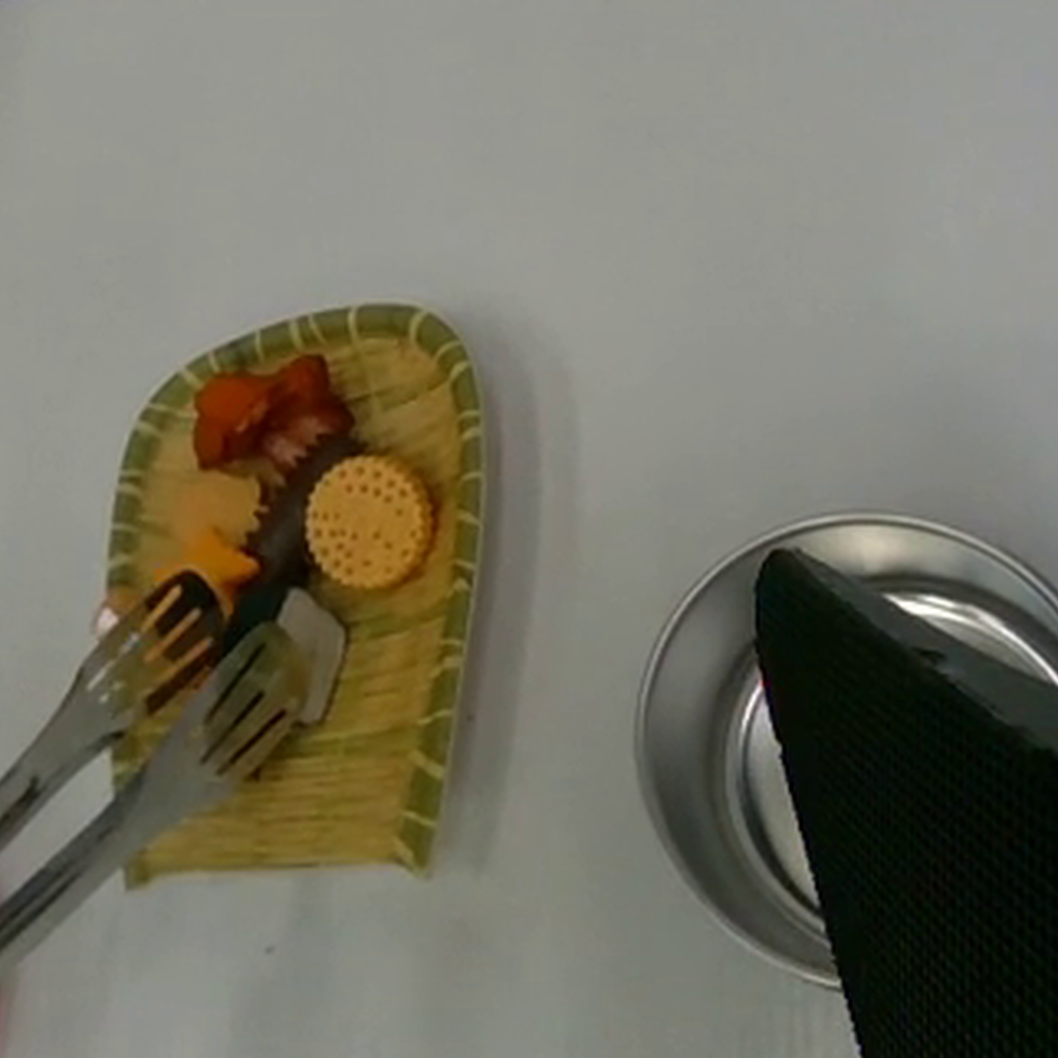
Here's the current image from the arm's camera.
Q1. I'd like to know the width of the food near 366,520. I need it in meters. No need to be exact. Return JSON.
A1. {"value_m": 0.05}

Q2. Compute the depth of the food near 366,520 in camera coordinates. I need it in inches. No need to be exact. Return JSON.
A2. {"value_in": 18}

